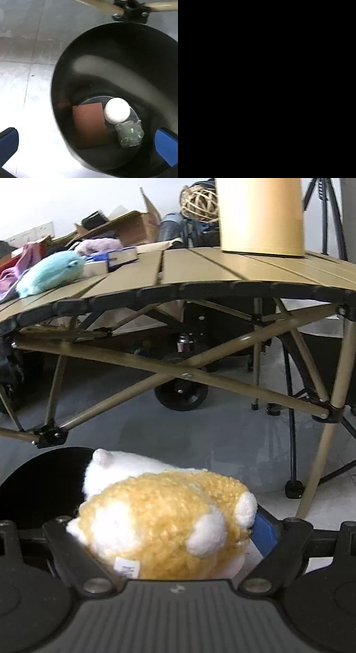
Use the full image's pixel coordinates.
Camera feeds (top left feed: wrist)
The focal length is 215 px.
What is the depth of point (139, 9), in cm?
26.2
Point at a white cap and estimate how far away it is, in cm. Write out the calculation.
Location: (116, 109)
Endpoints: (110, 123), (123, 99)
Apparent size = √((123 − 110)² + (123 − 99)²) = 27 px
Real size ≈ 6.5 cm
Distance from the camera = focal length × real size ÷ apparent size = 215 × 6.5 ÷ 27 = 51.8 cm
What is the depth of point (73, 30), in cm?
62.9
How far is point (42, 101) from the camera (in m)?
0.530
